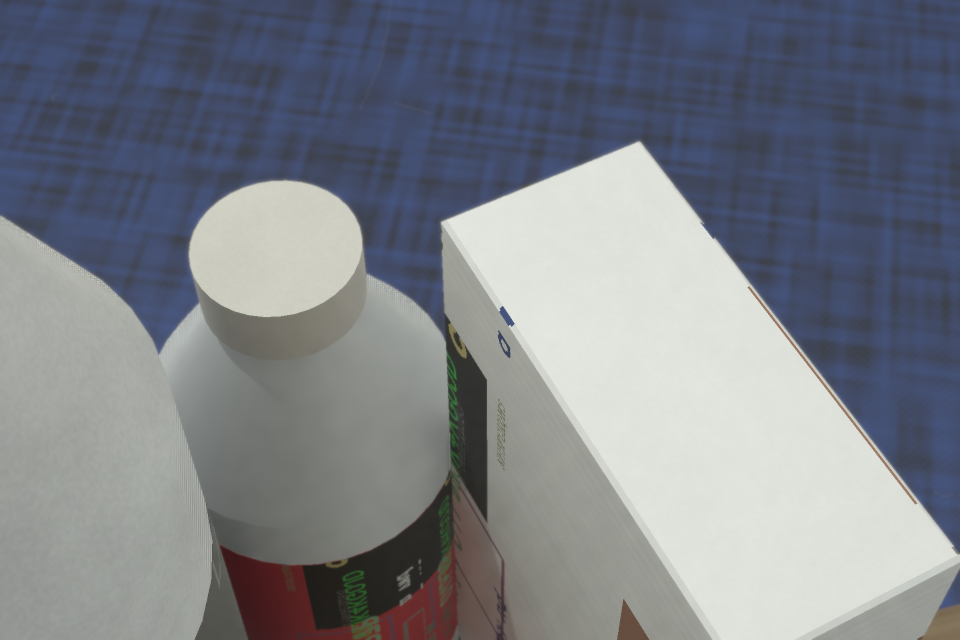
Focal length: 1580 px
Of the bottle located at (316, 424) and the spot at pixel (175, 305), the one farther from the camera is the spot at pixel (175, 305).
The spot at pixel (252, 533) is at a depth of 30 centimeters.
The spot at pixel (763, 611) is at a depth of 21 centimeters.
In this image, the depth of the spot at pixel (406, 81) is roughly 50 centimeters.
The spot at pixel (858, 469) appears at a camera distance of 23 centimeters.
